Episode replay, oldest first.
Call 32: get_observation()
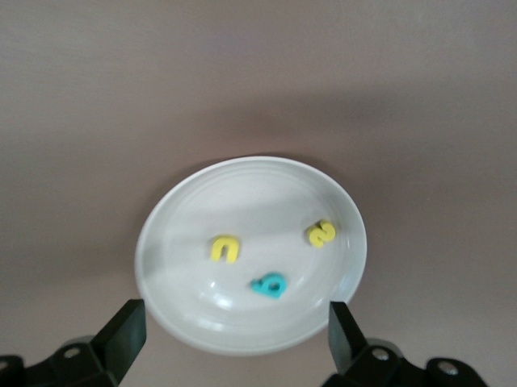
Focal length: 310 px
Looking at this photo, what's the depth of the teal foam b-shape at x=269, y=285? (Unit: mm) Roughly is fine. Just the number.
306
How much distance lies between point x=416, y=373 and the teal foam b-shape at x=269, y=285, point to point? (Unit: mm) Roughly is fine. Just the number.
211
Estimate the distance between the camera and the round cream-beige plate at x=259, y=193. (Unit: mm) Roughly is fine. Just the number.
270
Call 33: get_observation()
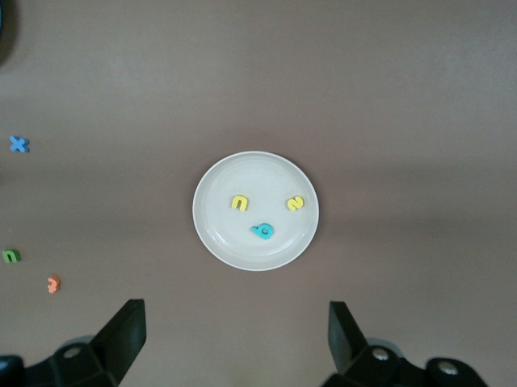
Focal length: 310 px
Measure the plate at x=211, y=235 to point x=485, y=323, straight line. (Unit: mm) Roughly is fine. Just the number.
500
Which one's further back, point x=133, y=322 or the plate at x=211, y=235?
plate at x=211, y=235
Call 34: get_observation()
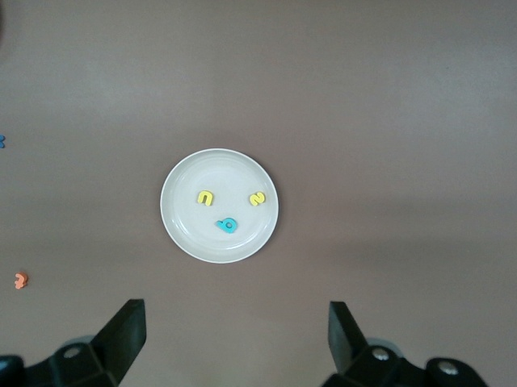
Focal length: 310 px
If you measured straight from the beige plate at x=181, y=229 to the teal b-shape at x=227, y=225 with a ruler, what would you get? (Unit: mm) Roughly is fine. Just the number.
80
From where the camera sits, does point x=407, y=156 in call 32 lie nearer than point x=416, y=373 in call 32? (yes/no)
No.
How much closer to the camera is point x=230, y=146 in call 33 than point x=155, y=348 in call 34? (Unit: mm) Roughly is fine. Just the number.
119
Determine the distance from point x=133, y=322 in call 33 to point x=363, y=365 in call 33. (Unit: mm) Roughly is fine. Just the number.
96
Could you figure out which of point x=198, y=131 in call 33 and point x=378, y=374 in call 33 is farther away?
point x=198, y=131 in call 33
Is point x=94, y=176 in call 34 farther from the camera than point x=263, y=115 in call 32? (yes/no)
Yes.
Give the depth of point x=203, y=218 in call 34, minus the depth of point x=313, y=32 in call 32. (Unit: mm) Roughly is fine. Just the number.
316
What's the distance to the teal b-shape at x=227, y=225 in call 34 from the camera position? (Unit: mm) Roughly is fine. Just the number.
551
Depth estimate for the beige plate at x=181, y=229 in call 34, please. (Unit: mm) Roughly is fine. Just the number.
552
